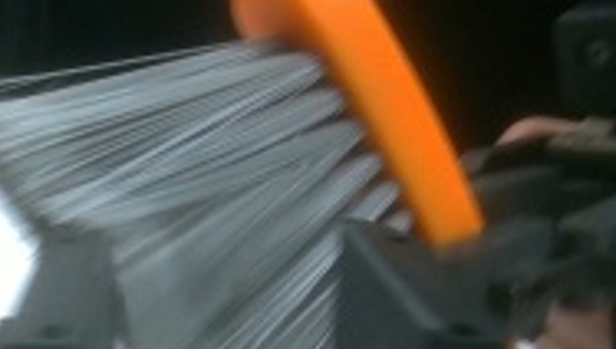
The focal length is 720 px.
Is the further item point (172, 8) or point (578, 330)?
point (172, 8)

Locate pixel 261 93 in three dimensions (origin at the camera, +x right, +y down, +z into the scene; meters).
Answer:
(-0.009, -0.015, 0.136)

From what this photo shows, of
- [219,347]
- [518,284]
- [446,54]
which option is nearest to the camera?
[219,347]

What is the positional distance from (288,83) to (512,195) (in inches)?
3.56

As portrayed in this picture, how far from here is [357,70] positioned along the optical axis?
0.141 meters

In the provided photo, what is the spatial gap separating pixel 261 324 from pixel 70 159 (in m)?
0.050

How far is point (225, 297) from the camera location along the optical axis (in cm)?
12.9

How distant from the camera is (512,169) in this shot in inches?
8.64

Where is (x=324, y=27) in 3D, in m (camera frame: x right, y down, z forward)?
(0.002, -0.027, 0.139)

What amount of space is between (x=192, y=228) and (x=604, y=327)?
0.141 meters

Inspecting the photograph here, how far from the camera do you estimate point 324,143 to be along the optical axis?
143 mm

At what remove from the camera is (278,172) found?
0.137 m

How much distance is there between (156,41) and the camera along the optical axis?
1261 mm

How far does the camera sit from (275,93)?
139mm

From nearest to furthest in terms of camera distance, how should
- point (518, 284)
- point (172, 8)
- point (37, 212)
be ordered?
1. point (37, 212)
2. point (518, 284)
3. point (172, 8)

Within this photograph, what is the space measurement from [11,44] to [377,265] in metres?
1.416

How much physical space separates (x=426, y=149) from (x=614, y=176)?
0.280 ft

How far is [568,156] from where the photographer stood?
219 millimetres

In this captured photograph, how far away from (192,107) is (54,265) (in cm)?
4.1

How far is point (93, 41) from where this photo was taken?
4.344 feet

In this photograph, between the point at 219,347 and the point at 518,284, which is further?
the point at 518,284

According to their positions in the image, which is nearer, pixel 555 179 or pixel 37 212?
pixel 37 212

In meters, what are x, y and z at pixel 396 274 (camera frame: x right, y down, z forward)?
(0.010, 0.012, 0.089)
